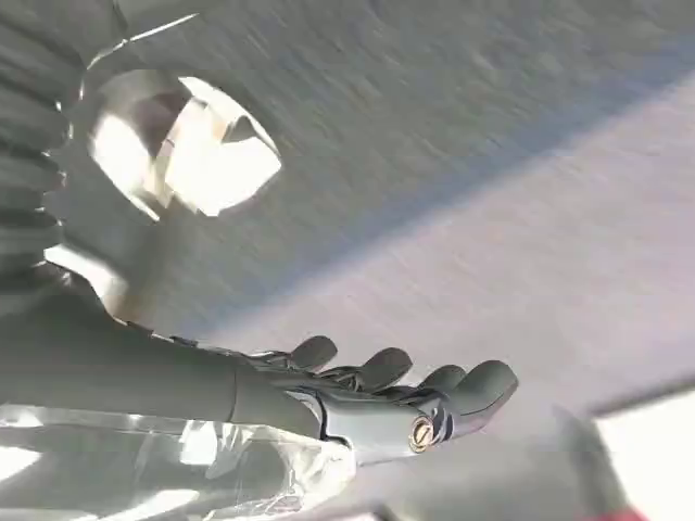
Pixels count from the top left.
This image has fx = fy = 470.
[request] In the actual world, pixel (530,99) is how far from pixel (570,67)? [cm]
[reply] Around 8.4cm
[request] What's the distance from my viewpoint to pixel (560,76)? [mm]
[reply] Around 831mm
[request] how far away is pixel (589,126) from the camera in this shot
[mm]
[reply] Around 907mm
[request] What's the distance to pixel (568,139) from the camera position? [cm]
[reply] Around 92.1cm
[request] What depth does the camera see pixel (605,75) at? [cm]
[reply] Around 83.9cm
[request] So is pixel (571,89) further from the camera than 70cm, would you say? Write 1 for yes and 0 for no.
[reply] 1
